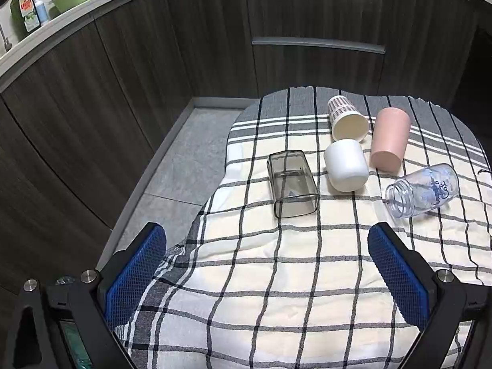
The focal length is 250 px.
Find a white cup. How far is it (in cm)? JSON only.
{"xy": [348, 173], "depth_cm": 35.5}
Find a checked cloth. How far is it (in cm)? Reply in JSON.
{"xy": [261, 302], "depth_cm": 28.0}
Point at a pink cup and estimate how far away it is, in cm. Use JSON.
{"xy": [392, 124], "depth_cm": 39.9}
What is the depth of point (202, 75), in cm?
120.8
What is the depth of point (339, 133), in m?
0.447
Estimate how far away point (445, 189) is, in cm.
30.2
